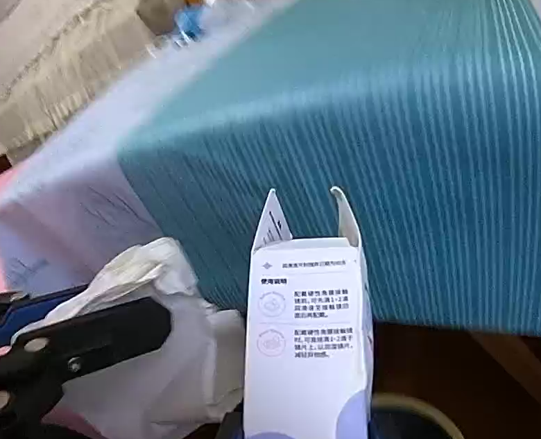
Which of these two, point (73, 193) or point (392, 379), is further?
point (392, 379)

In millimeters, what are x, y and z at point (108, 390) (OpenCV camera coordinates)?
(-59, 58, 135)

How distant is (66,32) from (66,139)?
1574 mm

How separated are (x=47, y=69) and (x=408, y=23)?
1.911 meters

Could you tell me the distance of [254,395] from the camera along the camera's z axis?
10.4 cm

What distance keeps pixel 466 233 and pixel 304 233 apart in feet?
0.258

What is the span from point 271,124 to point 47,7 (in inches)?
79.39

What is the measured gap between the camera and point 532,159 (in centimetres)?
13.7

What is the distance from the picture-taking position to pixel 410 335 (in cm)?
80.4

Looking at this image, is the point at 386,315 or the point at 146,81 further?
the point at 146,81

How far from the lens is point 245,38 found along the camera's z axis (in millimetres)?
338

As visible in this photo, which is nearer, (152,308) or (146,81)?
(152,308)

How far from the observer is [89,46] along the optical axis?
1.476 m

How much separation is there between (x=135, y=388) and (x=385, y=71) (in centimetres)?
15.6

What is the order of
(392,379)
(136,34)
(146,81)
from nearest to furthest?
(146,81)
(392,379)
(136,34)

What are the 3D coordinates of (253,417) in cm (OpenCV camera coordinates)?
(-0.5, 5.0, 10.0)

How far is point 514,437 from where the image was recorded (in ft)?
1.819

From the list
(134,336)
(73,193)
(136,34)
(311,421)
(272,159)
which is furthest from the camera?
(136,34)

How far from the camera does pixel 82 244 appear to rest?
0.312m

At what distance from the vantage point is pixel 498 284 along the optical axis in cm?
18.0

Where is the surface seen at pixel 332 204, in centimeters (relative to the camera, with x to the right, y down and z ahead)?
(2.8, -0.7, 19.4)

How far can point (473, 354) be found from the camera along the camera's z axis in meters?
0.712

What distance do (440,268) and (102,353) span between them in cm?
15.2
